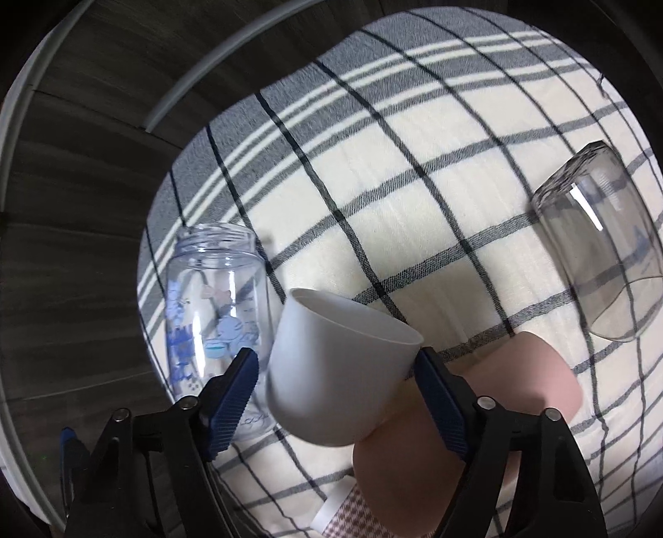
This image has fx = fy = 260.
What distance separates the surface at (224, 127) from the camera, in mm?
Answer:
192 millimetres
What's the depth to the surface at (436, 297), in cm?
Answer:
13.8 centimetres
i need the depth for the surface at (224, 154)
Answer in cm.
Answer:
18.9 centimetres
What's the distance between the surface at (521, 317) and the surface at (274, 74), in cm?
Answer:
62.5 centimetres
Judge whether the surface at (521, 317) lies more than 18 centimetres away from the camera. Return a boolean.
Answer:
false
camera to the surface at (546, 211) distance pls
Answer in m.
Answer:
0.098 metres
